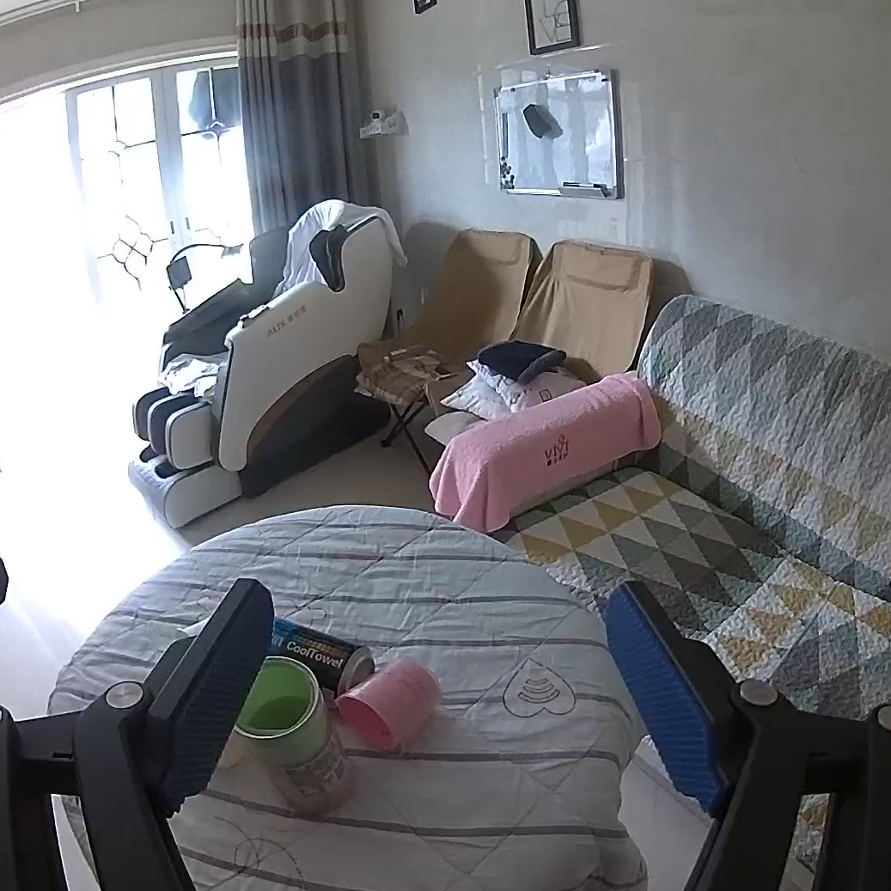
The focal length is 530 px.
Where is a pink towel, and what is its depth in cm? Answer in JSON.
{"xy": [506, 461], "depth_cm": 111.4}
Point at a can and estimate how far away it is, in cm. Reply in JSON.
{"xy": [339, 663], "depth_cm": 41.0}
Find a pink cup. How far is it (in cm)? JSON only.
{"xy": [392, 705], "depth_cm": 37.3}
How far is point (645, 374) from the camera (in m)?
1.33
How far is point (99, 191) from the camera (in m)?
2.11
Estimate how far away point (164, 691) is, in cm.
7.4
